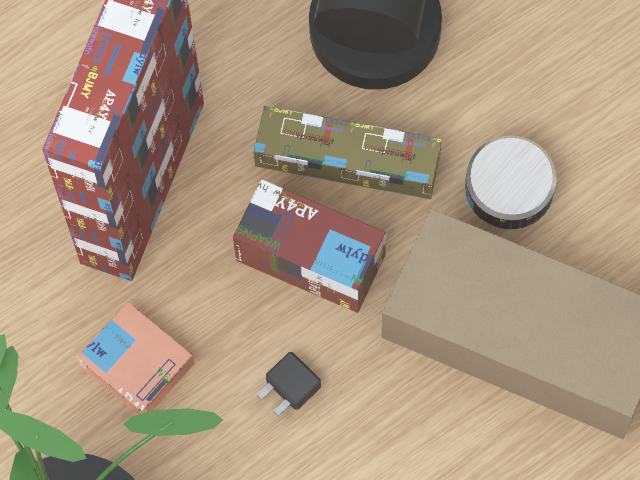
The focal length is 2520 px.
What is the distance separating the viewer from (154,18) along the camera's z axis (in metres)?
2.137

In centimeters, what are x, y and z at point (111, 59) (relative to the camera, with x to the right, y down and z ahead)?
(-17.6, -15.2, 212.5)

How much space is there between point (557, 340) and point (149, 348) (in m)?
0.376

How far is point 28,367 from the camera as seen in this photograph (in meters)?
2.354

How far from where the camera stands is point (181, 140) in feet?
7.835

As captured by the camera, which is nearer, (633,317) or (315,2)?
(633,317)

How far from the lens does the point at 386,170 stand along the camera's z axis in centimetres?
236.9

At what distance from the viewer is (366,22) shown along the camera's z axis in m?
2.315

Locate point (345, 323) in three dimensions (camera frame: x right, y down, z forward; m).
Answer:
(0.024, 0.078, 2.363)

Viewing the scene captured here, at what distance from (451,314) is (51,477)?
39.0 centimetres

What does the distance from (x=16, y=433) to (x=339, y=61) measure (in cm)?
65.2

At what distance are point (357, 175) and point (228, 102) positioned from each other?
154 mm

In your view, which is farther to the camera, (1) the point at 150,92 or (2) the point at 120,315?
(2) the point at 120,315

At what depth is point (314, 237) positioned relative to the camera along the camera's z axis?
231.8 centimetres

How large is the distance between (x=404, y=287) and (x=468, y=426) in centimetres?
14.8

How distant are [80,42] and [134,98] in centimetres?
34.7

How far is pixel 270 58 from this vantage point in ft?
8.047

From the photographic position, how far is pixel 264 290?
93.51 inches

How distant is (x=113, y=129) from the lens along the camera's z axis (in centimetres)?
210.4

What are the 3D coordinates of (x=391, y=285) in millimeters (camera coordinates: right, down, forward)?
(67, 43, 2375)
